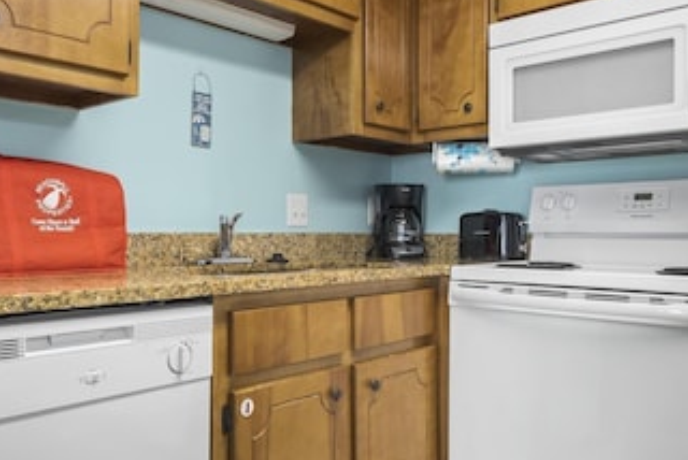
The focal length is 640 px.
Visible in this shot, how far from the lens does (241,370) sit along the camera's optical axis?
1.48 m

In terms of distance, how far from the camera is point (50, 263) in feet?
5.29

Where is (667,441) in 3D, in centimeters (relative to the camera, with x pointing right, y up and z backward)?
(81, -53, -169)

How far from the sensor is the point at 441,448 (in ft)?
6.96

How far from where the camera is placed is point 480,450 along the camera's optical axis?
6.62 feet

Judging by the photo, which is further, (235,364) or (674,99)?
(674,99)

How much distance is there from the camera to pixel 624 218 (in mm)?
2249

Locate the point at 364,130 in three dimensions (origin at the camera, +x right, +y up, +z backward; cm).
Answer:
(7, 36, -236)

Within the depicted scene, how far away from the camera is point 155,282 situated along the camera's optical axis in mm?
1326

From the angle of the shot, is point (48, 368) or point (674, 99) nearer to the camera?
point (48, 368)

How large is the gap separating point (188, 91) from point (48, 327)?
1.18 metres

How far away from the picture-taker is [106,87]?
1.57 metres

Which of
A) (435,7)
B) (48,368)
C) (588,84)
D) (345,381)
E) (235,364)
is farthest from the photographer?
(435,7)

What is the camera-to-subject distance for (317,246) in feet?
8.35

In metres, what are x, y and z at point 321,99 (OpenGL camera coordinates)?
(-0.09, 0.48, -2.40)

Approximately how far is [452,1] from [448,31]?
0.36 ft

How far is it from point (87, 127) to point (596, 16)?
5.19ft

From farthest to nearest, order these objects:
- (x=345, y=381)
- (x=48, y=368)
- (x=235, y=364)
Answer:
(x=345, y=381) > (x=235, y=364) > (x=48, y=368)

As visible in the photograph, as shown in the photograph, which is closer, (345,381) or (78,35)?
(78,35)

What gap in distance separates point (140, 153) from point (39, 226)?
44 centimetres

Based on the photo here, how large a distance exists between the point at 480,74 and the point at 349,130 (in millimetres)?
525

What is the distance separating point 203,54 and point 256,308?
1.03 m

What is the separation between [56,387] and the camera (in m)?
1.10
